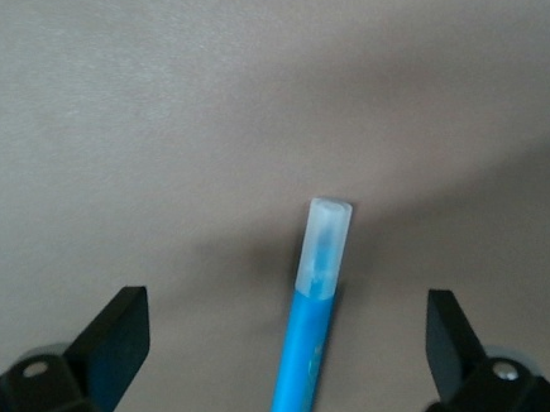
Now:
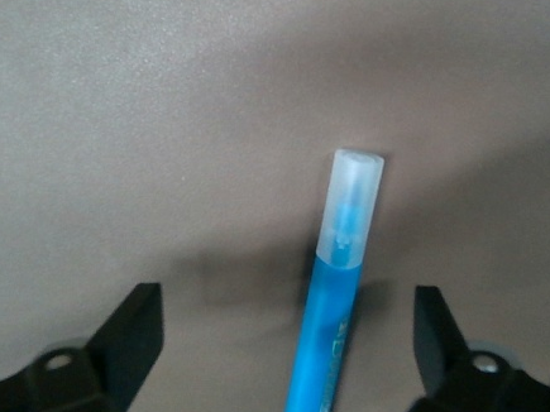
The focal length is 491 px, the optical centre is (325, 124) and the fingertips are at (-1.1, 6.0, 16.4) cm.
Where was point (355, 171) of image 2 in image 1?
[327, 218]
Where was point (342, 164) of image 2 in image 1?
[316, 212]
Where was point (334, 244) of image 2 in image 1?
[309, 279]
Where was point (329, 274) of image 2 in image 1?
[306, 303]
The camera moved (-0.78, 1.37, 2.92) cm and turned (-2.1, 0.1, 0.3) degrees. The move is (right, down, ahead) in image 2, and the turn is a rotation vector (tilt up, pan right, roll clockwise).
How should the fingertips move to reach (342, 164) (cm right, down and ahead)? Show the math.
Same point in image 1: (316, 212)
Lens distortion: small
Without the rotation = (316, 212) rotated by (2.1, -0.1, -0.3) degrees = (316, 194)
Shift in y = 194 - 164 = 30 px
Pixels from centre = 194 - 124 = 70 px
Depth = (focal length · move down - pixels from centre · move ahead) / shift = (491 · 1.37 - 70 · 2.92) / 30 = (672.67 - 204.4) / 30 = 468.27 / 30 = 15.6 cm
Right of the camera = (x - centre x) · depth / focal length = (342 - 325) · 15.6 / 491 = 0.5 cm
Down from the camera = (y - centre y) · depth / focal length = (164 - 124) · 15.6 / 491 = 1.3 cm
Offset = (right, down, depth) - fingertips = (0.5, 1.3, 15.6) - (-1.1, 6.0, 16.4) = (1.6, -4.7, -0.8) cm
Between the fingers? no
